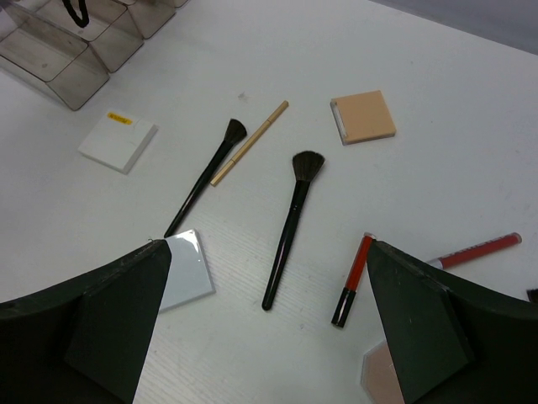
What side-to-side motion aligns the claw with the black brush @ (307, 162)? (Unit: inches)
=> Just about 1.9 in to the right.
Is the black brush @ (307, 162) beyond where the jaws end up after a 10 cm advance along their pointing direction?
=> Yes.
